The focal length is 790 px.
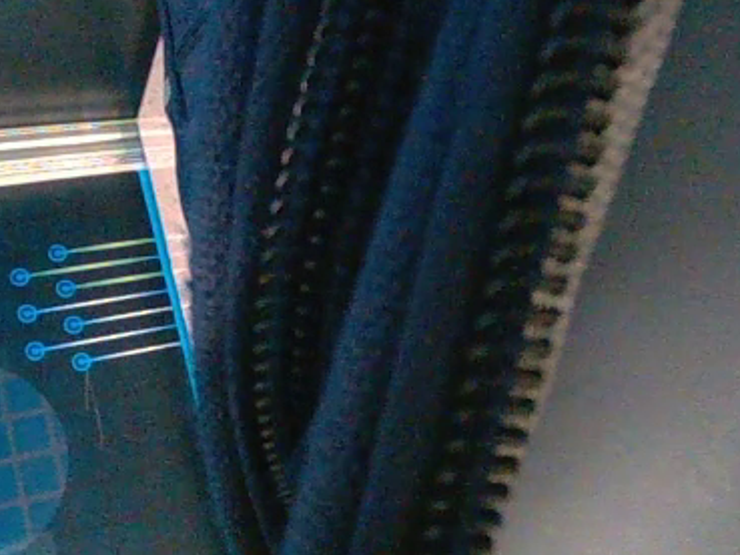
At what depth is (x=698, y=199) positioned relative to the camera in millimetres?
208

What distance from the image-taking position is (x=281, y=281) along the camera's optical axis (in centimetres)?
6.9

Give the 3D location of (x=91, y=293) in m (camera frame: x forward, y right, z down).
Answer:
(0.730, -0.267, 0.015)

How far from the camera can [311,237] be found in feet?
0.23

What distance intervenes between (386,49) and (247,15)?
1.3 cm

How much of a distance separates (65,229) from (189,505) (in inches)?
11.47

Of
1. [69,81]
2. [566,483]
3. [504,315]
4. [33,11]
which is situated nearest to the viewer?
[504,315]

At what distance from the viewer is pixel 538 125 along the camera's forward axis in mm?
53

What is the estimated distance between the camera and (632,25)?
0.05 meters

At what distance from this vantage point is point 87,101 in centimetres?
72.1

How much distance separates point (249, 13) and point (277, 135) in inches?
0.44

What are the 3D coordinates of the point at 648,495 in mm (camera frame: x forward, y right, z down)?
(238, 82, 65)

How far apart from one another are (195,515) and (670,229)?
0.59 m

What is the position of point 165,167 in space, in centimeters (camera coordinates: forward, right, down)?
(68.7, -18.2, -9.8)

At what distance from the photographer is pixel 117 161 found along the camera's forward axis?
77.0 centimetres

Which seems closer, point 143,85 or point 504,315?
point 504,315

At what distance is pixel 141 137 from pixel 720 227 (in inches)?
24.71

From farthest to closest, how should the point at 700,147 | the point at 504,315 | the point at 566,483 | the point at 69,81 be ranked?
the point at 69,81
the point at 566,483
the point at 700,147
the point at 504,315

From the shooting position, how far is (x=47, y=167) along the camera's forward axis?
743mm

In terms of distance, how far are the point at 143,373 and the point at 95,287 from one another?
3.76 inches

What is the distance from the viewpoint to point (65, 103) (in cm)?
71.3

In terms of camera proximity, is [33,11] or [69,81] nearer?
[33,11]

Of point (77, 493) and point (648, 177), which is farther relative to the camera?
point (77, 493)
